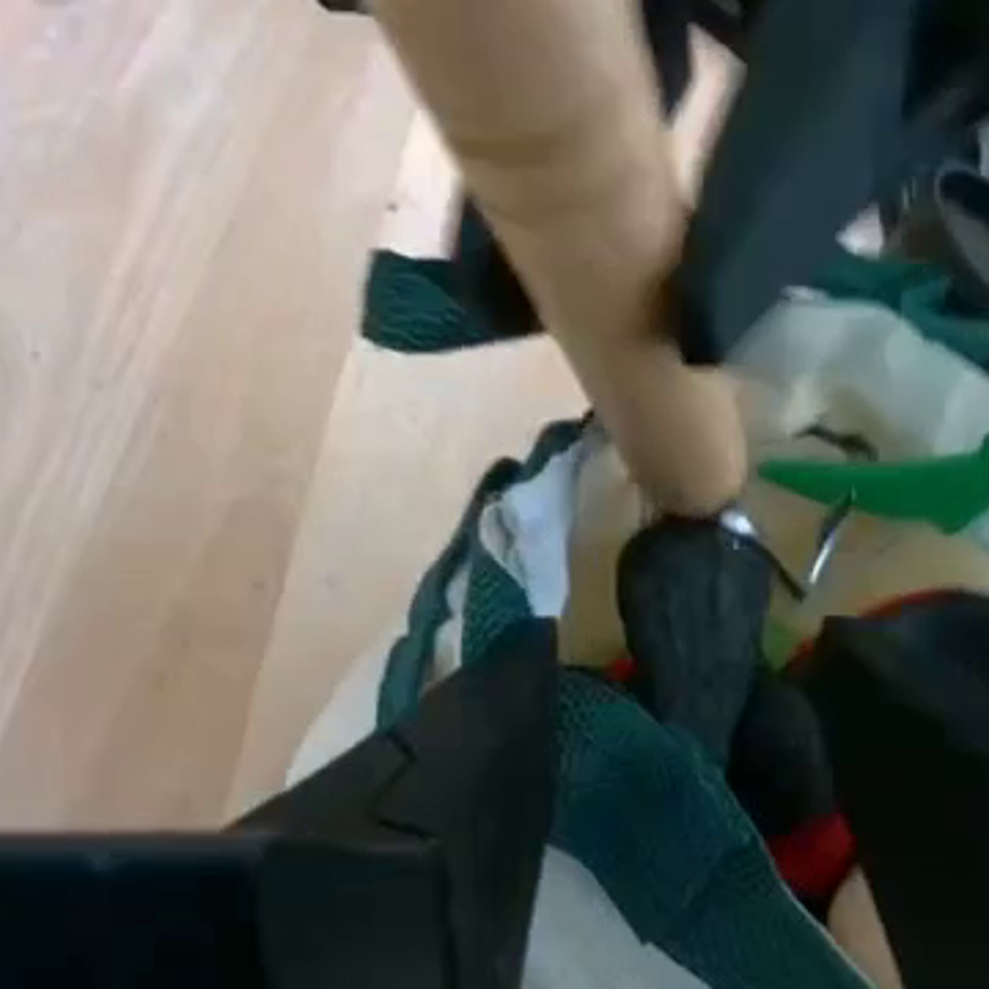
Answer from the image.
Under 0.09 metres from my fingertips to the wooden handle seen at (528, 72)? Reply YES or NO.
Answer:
YES
